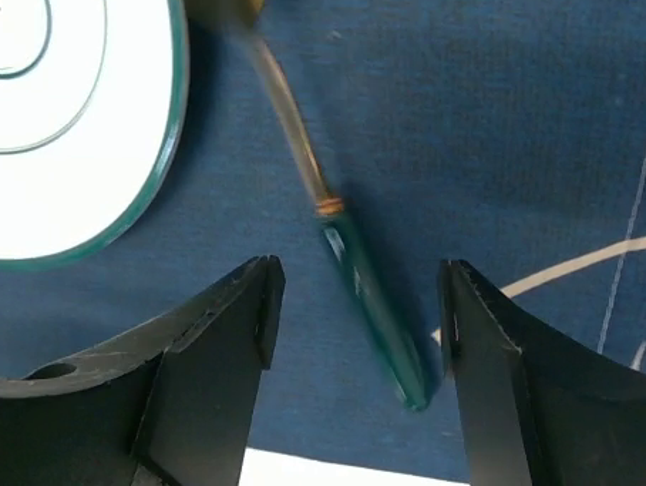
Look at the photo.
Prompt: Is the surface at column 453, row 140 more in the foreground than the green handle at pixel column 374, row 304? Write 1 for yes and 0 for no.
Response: 1

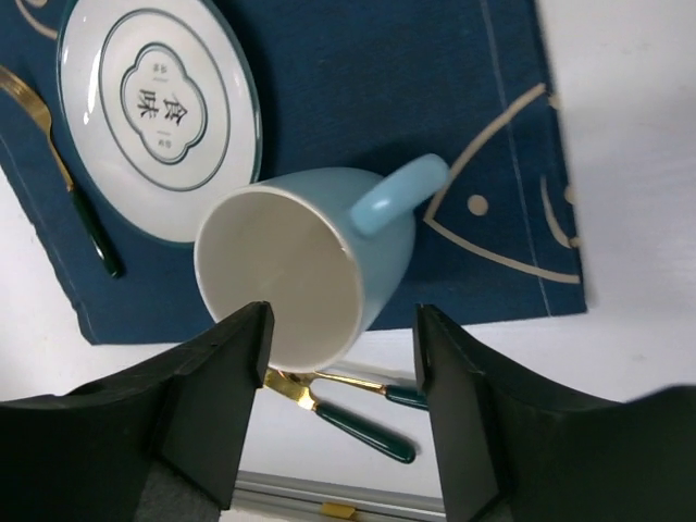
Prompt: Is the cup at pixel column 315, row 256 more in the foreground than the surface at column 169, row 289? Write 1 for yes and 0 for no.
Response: 1

